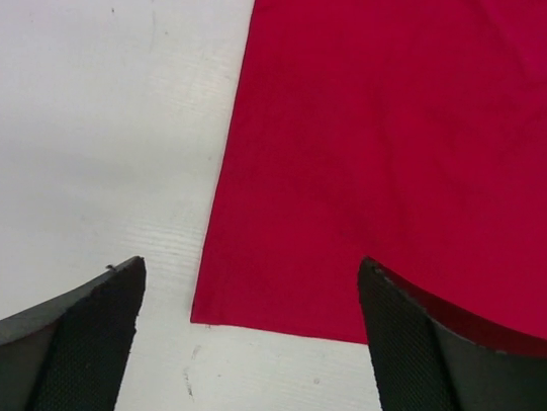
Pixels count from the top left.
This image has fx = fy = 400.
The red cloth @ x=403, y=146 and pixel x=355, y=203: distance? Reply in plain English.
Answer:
About 5.1 centimeters, straight-line.
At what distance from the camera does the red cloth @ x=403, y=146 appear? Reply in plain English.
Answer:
That's 27.4 centimeters.
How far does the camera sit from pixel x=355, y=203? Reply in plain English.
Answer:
About 27.8 centimeters from the camera.
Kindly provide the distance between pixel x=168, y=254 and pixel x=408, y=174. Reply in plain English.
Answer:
My estimate is 17.9 centimeters.
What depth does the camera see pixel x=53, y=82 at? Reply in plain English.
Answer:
The depth is 26.3 centimeters.
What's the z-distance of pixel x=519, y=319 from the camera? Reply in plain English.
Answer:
I'd say 29.1 centimeters.
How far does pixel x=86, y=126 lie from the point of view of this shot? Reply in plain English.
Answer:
Its depth is about 26.7 centimeters.
